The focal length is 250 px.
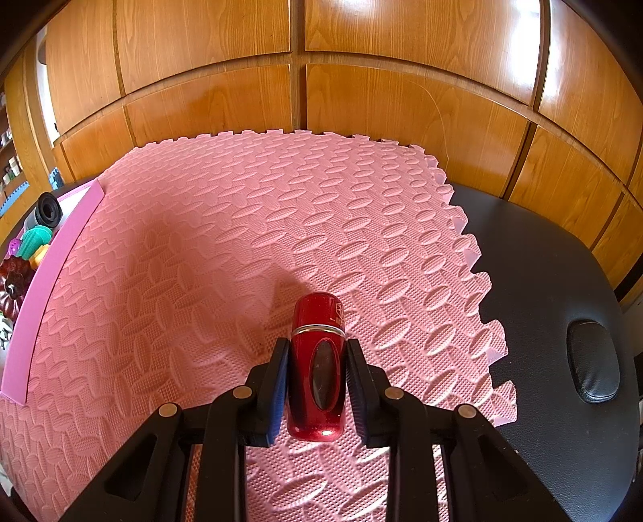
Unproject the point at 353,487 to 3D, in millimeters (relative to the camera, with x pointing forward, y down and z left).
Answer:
(83, 95, -17)

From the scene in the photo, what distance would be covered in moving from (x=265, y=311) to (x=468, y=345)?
0.420ft

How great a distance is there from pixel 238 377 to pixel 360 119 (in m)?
0.373

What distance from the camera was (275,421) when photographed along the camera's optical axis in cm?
7.1

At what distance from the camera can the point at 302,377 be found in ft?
0.325

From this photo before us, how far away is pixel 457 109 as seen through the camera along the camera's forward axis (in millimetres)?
262

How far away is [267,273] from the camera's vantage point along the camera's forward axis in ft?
0.531

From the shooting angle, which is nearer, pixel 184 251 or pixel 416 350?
pixel 416 350

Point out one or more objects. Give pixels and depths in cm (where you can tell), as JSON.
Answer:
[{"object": "mat", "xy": [240, 220], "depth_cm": 19.6}, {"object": "box", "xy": [52, 281]}, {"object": "red metallic bottle", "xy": [317, 369], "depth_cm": 9.9}]

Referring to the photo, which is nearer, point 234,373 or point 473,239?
point 234,373

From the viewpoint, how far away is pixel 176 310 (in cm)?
14.1

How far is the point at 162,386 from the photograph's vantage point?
0.109 m

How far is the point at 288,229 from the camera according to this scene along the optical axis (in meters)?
0.190

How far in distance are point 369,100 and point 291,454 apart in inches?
16.06

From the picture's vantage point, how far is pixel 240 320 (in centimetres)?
13.9

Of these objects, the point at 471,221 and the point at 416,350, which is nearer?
the point at 416,350

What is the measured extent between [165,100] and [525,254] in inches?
24.18

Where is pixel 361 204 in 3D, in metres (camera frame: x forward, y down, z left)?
(0.213, -0.068, -0.040)
